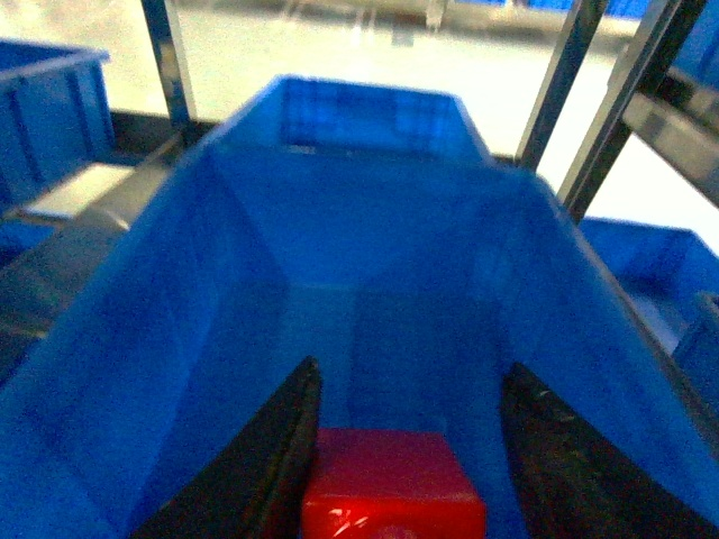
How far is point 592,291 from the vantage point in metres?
0.296

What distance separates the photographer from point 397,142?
0.839 m

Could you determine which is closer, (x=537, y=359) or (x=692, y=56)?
(x=537, y=359)

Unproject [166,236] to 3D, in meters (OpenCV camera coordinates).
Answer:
(-0.145, -0.032, 0.329)

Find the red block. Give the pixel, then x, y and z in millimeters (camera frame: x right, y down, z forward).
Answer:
(393, 489), at (5, 36, 77)

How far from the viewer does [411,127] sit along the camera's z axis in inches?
32.50

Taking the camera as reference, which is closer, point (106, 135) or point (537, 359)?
point (537, 359)

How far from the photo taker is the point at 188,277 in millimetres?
368

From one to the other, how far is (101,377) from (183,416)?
0.127 m

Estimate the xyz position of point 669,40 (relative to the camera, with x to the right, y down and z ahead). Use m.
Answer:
(0.437, -0.345, 0.642)

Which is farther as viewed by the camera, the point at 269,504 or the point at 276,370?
the point at 276,370

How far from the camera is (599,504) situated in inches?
2.52

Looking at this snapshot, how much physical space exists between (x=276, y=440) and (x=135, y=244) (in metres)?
0.262

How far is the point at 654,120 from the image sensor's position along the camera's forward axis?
63.3 cm

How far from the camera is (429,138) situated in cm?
83.0

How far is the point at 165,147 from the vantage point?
773mm

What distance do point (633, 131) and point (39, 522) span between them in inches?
32.91

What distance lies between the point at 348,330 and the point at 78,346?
10.56 inches
